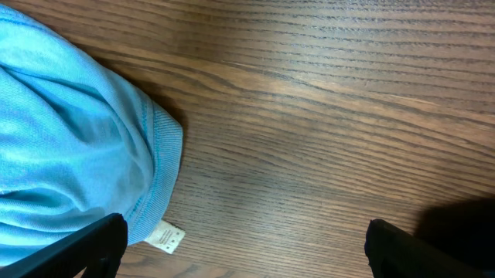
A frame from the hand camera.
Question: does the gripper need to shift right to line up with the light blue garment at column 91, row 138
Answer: no

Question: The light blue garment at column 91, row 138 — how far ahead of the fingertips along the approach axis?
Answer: roughly 75mm

